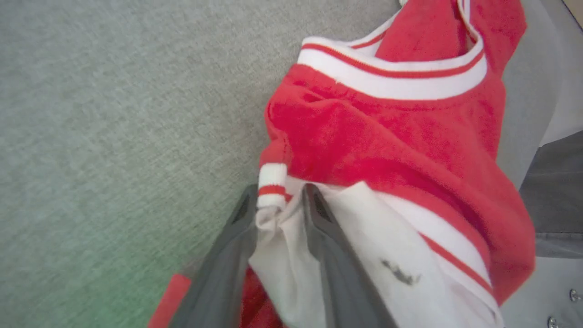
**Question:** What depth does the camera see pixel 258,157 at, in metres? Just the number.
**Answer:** 0.107

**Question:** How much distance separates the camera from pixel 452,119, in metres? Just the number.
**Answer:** 0.121

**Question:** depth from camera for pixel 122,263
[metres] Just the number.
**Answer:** 0.083

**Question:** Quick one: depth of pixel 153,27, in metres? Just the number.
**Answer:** 0.104

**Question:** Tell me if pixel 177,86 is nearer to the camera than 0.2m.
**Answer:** yes

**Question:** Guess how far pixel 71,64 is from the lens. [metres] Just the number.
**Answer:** 0.090

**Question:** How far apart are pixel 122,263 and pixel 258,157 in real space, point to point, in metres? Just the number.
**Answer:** 0.067

